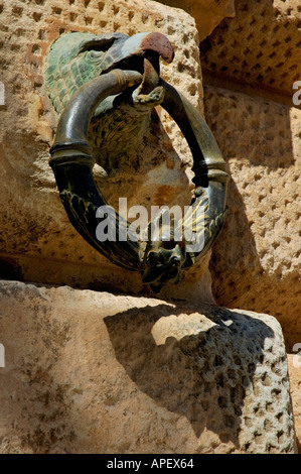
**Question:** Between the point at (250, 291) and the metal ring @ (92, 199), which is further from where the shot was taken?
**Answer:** point at (250, 291)

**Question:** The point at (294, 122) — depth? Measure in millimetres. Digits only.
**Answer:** 2076

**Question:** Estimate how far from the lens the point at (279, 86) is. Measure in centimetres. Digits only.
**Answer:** 212

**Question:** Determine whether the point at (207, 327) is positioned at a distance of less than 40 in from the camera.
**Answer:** no

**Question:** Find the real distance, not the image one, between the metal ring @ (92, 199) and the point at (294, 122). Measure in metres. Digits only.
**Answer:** 0.72

